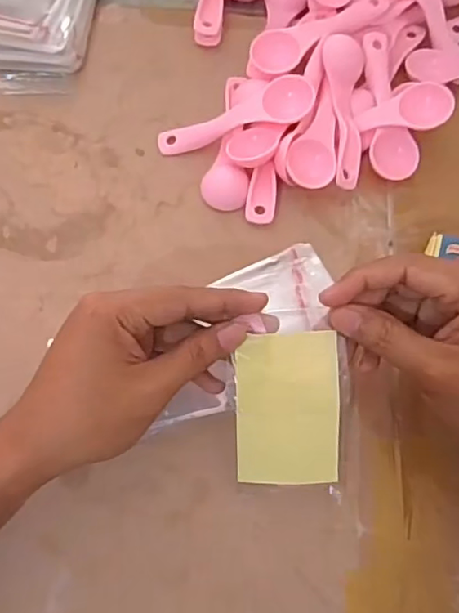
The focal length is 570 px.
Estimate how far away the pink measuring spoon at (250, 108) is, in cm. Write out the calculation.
Opposite edges: (158, 136), (315, 93)
Actual size across the view ≈ 11.6 cm
Apparent size = sqrt((315 - 158)^2 + (136 - 93)^2) = 163 px
Distance from the camera = focal length * actual size / apparent size = 570 * 11.6 / 163 = 40.6 cm
